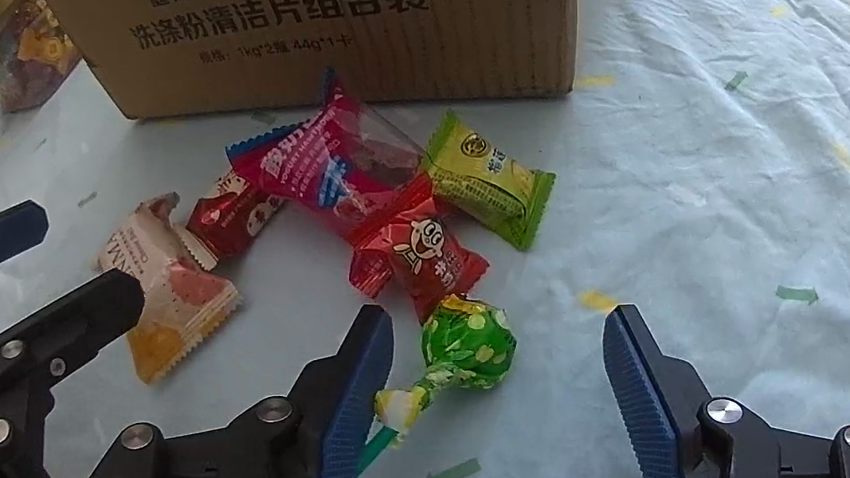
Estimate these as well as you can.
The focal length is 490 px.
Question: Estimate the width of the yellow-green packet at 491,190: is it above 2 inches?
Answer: no

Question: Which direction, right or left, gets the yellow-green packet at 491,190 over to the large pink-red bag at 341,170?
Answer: left

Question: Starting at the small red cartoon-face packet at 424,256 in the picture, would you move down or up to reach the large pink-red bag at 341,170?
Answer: up

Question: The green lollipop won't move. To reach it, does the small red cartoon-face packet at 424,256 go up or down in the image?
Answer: down

